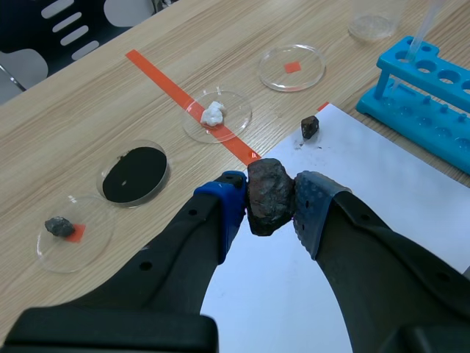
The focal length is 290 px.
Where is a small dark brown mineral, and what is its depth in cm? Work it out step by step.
Position in the image: (311, 124)
Opposite edges: (308, 117), (311, 136)
Apparent size = √((311 - 308)² + (136 - 117)²) = 19 px
Physical size ≈ 2.2 cm
Depth = focal length × physical size / apparent size = 290 × 2.2 / 19 = 33.6 cm
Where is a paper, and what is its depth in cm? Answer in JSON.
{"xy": [272, 303], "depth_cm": 25.4}
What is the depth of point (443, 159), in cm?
29.7
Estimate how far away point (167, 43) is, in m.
0.484
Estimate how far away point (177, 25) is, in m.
0.508
